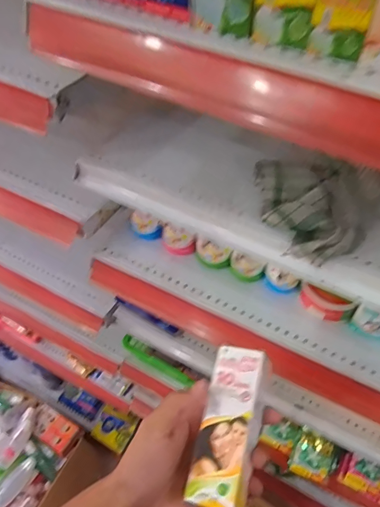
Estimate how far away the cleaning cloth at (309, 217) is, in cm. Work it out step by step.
Edge pixels: (260, 216), (363, 216)
Actual size ≈ 10.5 cm
Size in pixels = 363 - 260 = 103 px
Focal length ≈ 410 px
Depth = focal length * actual size / size in pixels = 410 * 10.5 / 103 = 41.8 cm
